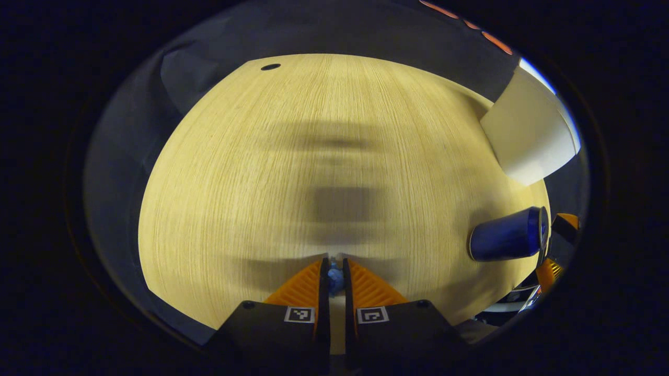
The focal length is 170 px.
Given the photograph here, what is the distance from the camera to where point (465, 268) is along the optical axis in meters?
0.17

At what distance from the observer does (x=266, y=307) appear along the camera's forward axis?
2.04 inches

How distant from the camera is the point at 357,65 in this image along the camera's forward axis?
0.36 m
